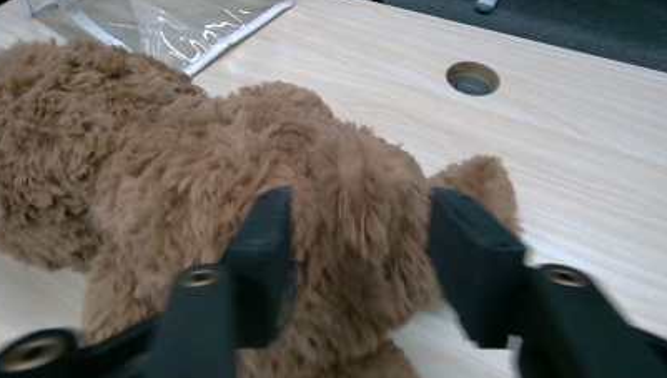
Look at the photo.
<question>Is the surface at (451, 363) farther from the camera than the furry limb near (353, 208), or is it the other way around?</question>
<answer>the surface at (451, 363)</answer>
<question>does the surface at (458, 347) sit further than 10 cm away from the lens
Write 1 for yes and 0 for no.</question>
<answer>1</answer>
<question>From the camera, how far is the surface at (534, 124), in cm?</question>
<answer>approximately 31.0 cm</answer>
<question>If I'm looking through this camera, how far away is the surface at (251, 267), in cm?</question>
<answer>approximately 7.0 cm</answer>
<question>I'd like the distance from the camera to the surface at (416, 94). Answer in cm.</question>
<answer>approximately 33.4 cm</answer>
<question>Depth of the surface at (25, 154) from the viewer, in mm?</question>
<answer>approximately 169 mm</answer>
